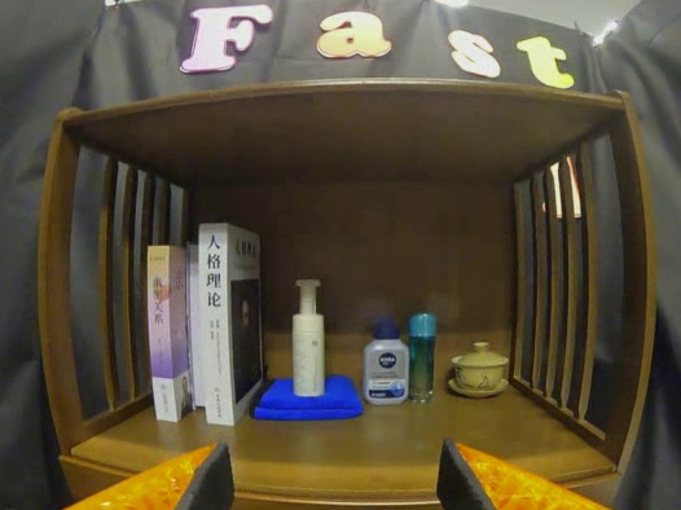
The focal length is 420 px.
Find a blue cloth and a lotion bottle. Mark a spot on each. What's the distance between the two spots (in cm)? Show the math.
Blue cloth: at (279, 405), depth ≈ 49.4 cm
Lotion bottle: at (308, 321), depth ≈ 55.7 cm
Gap across the image ≈ 11.8 cm
Depth gap = 55.7 − 49.4 = 6.3 cm
Straight-line distance = √(gap across the image² + depth gap²) = √(11.8² + 6.3²) = 13.4 cm
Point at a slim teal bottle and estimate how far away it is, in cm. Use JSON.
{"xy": [422, 325], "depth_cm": 55.3}
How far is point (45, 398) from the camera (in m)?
0.77
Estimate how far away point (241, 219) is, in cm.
66.5
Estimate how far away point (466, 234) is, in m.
0.65
